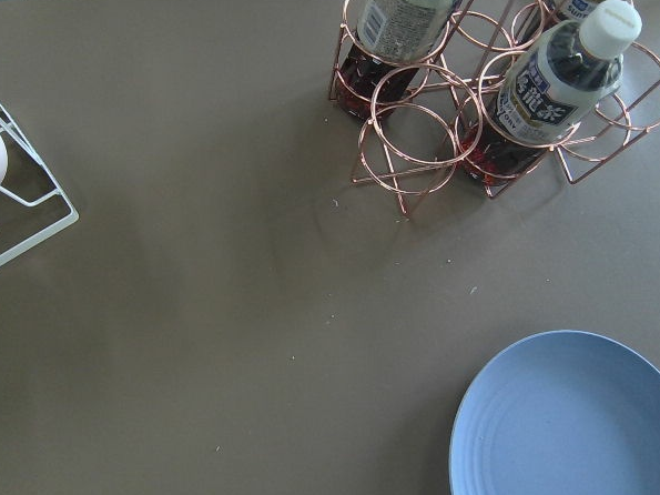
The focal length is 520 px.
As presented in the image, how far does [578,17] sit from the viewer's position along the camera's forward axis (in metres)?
0.424

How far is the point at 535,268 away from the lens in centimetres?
48.6

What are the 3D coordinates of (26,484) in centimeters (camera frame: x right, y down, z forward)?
(-22.7, 17.7, 38.9)

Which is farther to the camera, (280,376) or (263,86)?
(263,86)

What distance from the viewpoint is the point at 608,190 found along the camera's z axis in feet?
1.701

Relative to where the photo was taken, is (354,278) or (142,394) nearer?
(142,394)

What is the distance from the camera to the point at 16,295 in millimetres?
425

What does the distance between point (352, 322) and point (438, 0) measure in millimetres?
261

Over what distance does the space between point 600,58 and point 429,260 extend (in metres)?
0.219

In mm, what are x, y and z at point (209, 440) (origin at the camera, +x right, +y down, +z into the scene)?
(-96, 152, 412)

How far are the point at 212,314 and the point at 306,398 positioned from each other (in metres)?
0.106

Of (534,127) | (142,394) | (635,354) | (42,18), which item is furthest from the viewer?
(42,18)

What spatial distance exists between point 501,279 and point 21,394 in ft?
1.365

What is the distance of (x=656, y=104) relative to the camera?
0.550 meters

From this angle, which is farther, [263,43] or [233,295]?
[263,43]

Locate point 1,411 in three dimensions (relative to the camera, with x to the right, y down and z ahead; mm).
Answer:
(-252, 126, 401)

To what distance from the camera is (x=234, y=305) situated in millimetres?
443

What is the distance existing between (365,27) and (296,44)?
0.495 ft

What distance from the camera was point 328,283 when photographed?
18.03 inches

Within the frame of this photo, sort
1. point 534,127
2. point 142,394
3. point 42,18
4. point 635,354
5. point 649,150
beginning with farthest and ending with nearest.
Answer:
point 649,150 > point 42,18 > point 635,354 > point 142,394 > point 534,127

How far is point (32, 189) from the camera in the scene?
451mm

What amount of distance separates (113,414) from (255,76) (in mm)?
329

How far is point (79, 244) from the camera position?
443 millimetres
